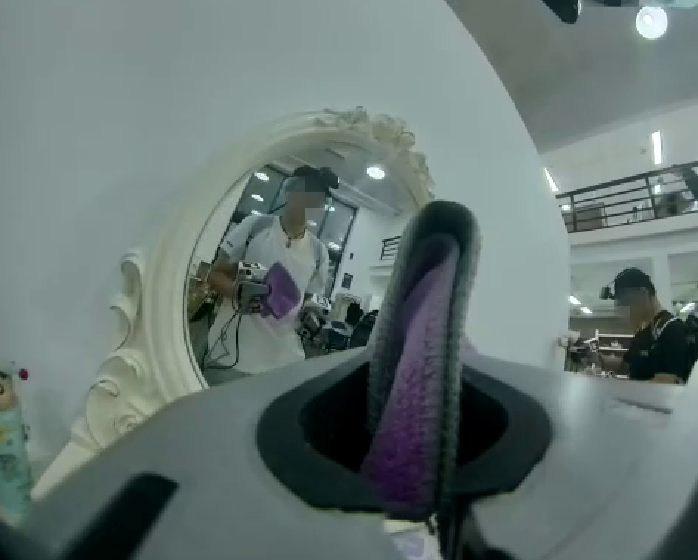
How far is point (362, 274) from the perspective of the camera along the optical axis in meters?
0.448

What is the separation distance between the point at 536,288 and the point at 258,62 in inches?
48.09

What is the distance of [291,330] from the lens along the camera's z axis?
39.3 centimetres

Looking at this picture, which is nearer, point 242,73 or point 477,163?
point 242,73

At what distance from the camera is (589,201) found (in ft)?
7.176

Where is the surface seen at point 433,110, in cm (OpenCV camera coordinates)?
(22.2, -47.1, 47.7)

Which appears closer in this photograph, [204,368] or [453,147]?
[204,368]

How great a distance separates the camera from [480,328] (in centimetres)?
56.9

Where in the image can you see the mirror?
(281,278)

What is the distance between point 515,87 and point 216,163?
5.173 metres

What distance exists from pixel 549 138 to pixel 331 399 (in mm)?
5455

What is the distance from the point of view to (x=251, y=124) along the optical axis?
29.6cm

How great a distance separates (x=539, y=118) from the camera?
2.631 meters

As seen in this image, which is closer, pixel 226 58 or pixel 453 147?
pixel 226 58

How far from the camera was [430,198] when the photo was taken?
453 mm

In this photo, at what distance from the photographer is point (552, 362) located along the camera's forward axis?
3.166ft

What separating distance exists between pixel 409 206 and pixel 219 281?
0.403m

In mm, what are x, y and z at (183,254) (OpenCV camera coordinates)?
(-232, -27, 284)
